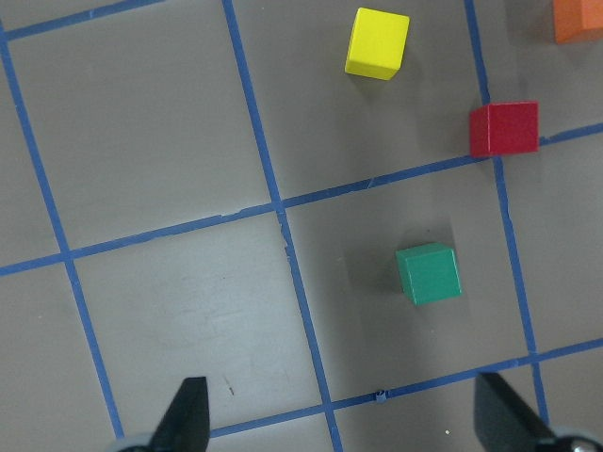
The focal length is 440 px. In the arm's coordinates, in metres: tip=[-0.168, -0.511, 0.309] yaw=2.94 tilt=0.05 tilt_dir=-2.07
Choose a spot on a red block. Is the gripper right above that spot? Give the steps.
Red block: pixel (503, 129)
Spot straight below the gripper: (313, 260)
Gap right in the picture ≈ 0.185 m
Gap up in the picture ≈ 0.131 m
Picture right, in the arm's axes = (cos(yaw), sin(yaw)) = (cos(2.94), sin(2.94)) = (-0.980, 0.200)
Picture up, in the arm's axes = (-sin(yaw), cos(yaw)) = (-0.200, -0.980)
Move = gap right × picture right + gap up × picture up = 0.185 × (-0.980, 0.200) + 0.131 × (-0.200, -0.980) = (-0.207, -0.091) m
New position = tip + move = (-0.168, -0.511) + (-0.207, -0.091) = (-0.375, -0.602) m
Distance to move = √((-0.207)² + (-0.091)²) = 0.226 m
Lined up (within 0.02 m)? 0.226 ≥ 0.02, so no
